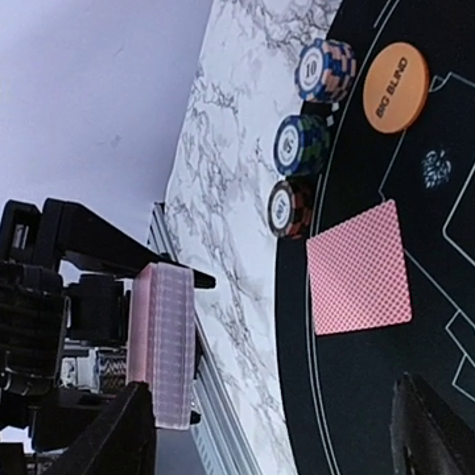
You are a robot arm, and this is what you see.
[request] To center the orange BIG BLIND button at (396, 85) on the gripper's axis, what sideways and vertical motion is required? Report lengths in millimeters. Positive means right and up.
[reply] (66, 29)
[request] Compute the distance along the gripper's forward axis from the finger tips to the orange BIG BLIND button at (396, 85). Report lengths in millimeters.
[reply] 164
